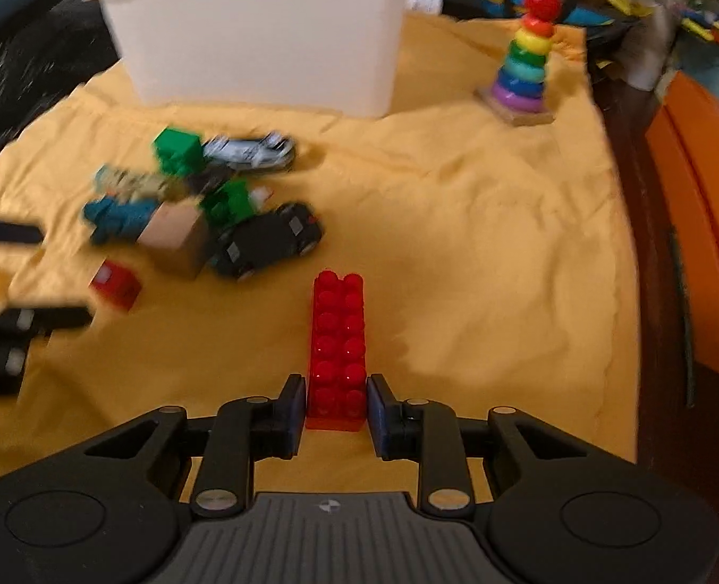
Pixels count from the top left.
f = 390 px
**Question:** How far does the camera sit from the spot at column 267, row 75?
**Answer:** 10.6 inches

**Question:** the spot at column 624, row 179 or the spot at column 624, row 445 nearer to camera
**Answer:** the spot at column 624, row 445

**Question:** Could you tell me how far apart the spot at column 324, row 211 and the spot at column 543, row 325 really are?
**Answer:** 5.6 inches

